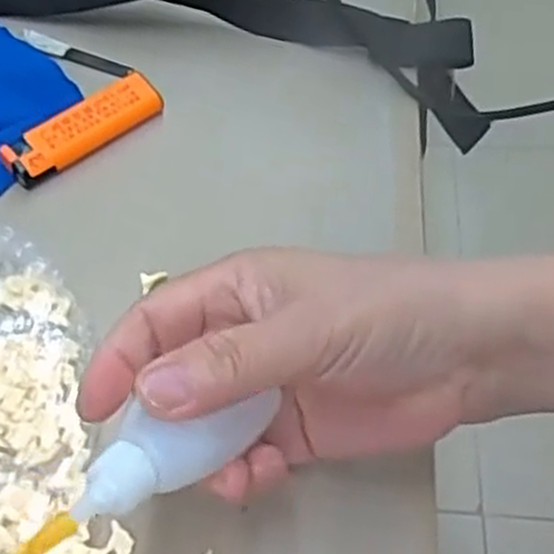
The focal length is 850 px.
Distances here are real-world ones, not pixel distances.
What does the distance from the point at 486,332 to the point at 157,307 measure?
0.351 ft

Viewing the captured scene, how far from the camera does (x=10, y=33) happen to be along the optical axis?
464 mm

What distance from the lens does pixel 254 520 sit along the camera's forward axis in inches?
11.98

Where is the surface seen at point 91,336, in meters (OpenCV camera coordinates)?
(-0.073, 0.022, 0.343)

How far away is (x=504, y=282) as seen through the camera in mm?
285

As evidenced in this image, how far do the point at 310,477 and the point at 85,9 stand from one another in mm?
298

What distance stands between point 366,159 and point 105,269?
146mm

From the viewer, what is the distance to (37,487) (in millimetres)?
310

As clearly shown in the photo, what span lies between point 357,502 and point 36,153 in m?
0.213

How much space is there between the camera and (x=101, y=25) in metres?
0.467

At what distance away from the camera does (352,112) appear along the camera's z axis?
43.7 centimetres

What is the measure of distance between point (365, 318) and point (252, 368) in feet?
0.121

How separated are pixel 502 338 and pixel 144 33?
280mm

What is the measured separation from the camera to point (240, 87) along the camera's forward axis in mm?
446

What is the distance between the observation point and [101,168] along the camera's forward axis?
0.409 metres

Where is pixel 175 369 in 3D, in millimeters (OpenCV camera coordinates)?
(-28, 25, 244)

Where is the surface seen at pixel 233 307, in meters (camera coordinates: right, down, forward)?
(-0.014, 0.009, 0.285)

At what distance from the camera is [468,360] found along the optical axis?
0.909 feet
